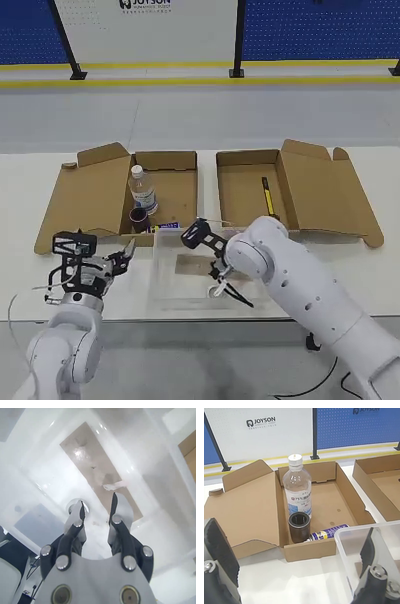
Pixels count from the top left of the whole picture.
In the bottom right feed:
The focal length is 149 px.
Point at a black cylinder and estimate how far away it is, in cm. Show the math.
Position in the image: (299, 526)
Opposite edges: (289, 529), (310, 525)
Size in the image = √((310 - 289)² + (529 - 525)²) = 21 px
Actual size ≈ 4.8 cm
Distance = focal length × actual size / size in the image = 149 × 4.8 / 21 = 34.1 cm
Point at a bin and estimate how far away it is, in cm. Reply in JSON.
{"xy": [343, 536], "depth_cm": 28.6}
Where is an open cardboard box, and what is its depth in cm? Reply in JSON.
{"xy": [327, 549], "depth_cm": 32.9}
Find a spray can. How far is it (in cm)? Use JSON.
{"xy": [326, 533], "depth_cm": 34.2}
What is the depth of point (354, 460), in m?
2.21
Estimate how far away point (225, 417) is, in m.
1.94
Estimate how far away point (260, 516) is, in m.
0.38
